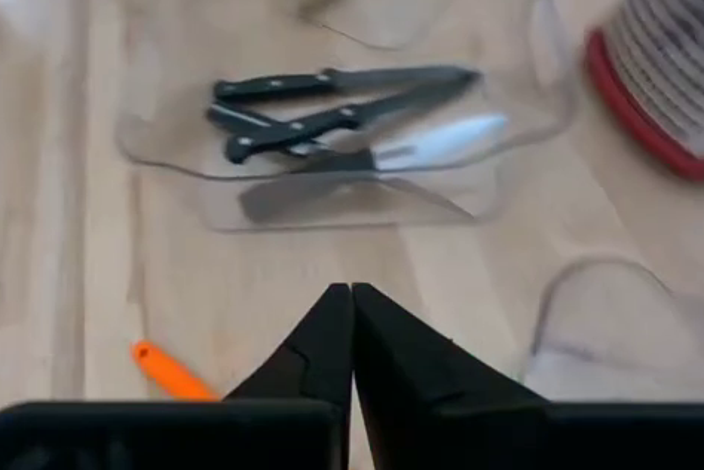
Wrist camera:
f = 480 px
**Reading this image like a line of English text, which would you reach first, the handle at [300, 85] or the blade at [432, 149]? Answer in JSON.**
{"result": "the handle"}

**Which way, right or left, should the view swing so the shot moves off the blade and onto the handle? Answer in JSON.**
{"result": "left"}

